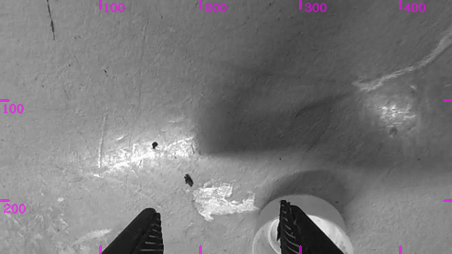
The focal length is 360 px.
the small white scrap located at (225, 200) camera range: 12 cm
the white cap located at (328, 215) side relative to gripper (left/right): Right
